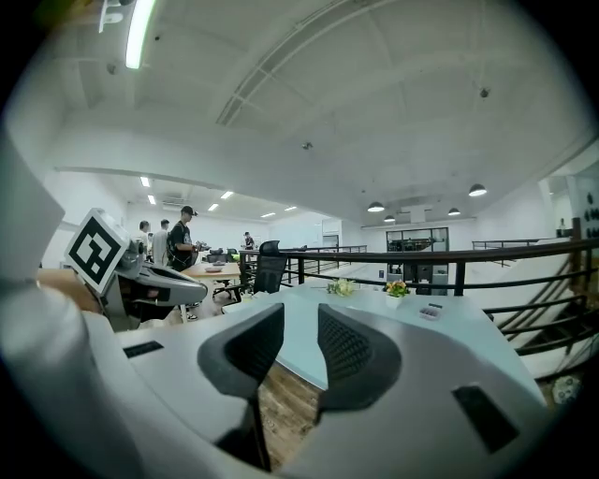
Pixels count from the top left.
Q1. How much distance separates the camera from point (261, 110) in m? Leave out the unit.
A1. 2.0

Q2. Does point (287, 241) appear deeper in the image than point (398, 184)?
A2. Yep.

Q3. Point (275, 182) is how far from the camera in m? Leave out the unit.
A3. 3.1

